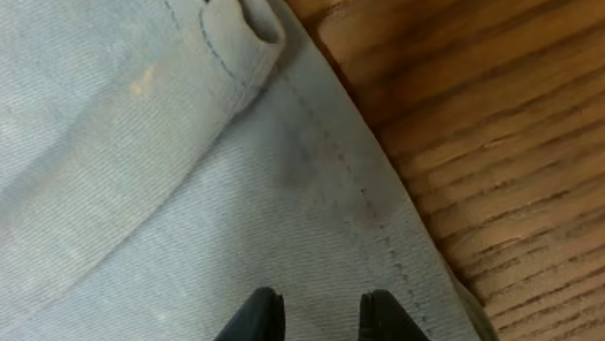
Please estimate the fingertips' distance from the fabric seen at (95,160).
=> I estimate 6.7cm.
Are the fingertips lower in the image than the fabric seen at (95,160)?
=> Yes.
